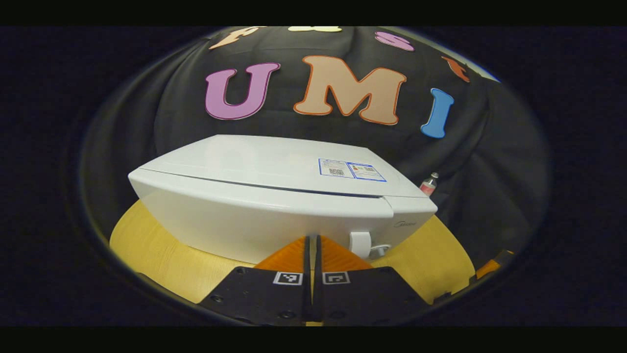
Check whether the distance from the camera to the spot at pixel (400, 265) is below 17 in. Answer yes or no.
Yes.
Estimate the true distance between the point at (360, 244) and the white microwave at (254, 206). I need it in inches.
4.3 in.
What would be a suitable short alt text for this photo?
A gripper with orange fingers faces a white appliance on a round-edged wooden table beneath colourful letters.
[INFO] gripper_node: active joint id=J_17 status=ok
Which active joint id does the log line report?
J_17
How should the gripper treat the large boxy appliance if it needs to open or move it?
Pull or push it slowly and gently so that it doesn't slide or tip off the table.
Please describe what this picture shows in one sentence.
A fisheye view from a gripper shows a white appliance like a microwave on a light wooden table, in front of a black cloth with colourful letters on it.
